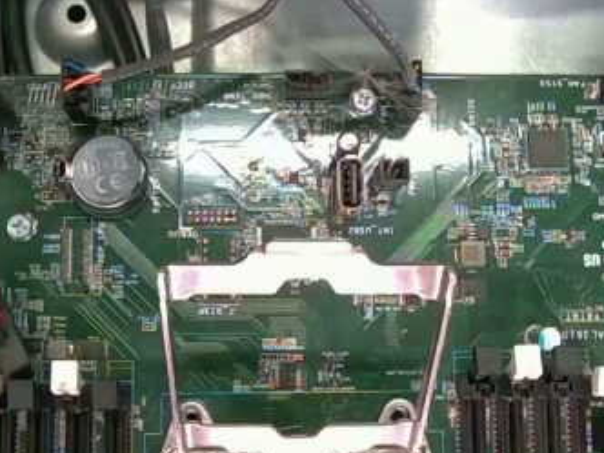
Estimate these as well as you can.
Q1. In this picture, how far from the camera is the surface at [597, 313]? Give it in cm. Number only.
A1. 20.0

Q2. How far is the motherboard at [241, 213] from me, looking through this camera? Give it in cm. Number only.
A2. 20.0

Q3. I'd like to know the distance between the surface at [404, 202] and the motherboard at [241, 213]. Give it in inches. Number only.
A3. 1.8

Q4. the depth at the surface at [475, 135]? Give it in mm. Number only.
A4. 209

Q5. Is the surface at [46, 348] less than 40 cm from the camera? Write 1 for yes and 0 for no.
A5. 1

